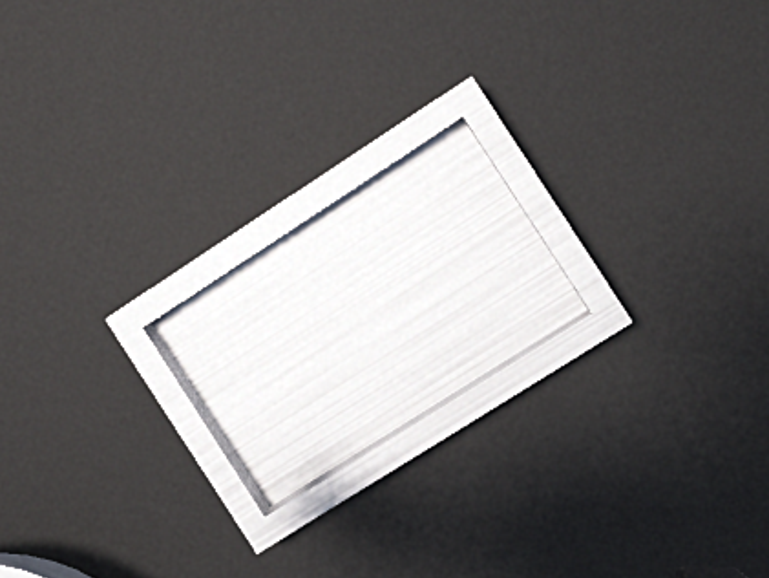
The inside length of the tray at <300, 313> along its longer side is 9.6 centimetres.
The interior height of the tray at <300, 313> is 0.8 centimetres.
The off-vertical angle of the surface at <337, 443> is 90 degrees.
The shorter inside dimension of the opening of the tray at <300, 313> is 5.7 centimetres.
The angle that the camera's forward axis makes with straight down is 7 degrees.
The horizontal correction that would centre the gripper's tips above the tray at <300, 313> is 2.4 centimetres.
